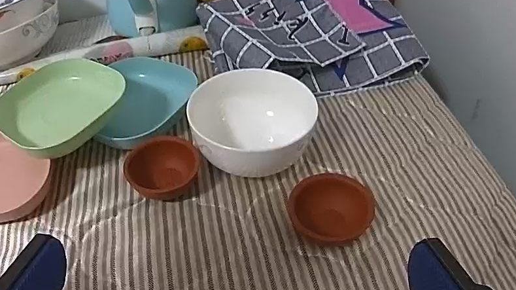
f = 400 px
- the white bowl at pixel (253, 122) grip opening: 12 centimeters
- measured depth of the green plate at pixel (53, 110): 43 centimeters
- shallower of the blue plate at pixel (158, 89) and the small brown bowl at pixel (329, 207): The small brown bowl
